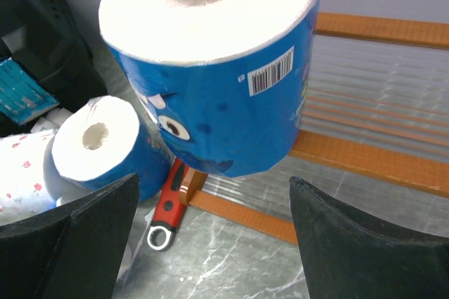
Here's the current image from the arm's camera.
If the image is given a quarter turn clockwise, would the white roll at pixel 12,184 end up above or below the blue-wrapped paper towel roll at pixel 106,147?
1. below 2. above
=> 2.
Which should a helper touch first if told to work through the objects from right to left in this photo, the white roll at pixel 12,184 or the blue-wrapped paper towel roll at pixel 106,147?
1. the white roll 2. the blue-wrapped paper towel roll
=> 2.
